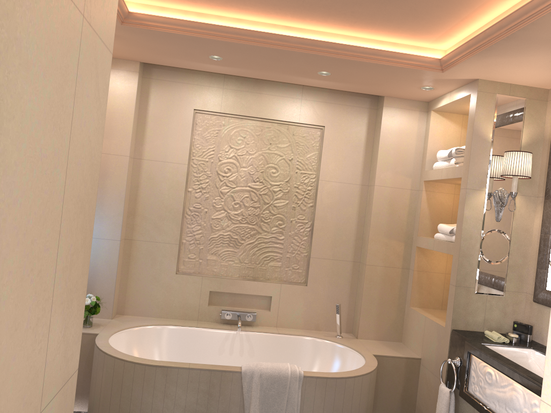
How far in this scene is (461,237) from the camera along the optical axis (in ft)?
10.2

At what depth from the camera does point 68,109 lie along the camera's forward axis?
28.8 inches

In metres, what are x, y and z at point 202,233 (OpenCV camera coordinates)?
(-0.59, 0.22, 3.85)

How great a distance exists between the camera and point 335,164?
3.94 metres

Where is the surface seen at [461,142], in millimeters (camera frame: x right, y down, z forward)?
(1489, -511, 3822)

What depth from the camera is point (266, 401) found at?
2.79m

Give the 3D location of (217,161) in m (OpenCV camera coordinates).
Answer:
(-0.47, -0.37, 3.85)

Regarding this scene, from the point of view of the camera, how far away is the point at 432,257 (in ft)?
12.5

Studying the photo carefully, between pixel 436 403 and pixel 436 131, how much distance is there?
6.62 feet

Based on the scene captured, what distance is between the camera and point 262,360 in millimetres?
3662

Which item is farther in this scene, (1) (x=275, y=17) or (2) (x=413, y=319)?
(2) (x=413, y=319)

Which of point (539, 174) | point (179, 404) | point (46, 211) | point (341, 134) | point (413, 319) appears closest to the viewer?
point (46, 211)

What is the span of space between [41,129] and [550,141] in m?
3.25

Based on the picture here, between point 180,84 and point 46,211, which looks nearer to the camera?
point 46,211

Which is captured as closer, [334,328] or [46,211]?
[46,211]

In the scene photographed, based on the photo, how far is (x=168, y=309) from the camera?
380cm

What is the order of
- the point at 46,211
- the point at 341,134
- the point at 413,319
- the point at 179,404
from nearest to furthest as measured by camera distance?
the point at 46,211
the point at 179,404
the point at 413,319
the point at 341,134

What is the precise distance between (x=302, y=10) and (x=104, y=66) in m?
2.05

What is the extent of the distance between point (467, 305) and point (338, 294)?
1118 mm

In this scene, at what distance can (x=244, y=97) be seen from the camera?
384 cm

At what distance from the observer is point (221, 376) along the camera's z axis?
280cm

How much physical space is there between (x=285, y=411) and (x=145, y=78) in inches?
104

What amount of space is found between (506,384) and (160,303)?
2499 mm
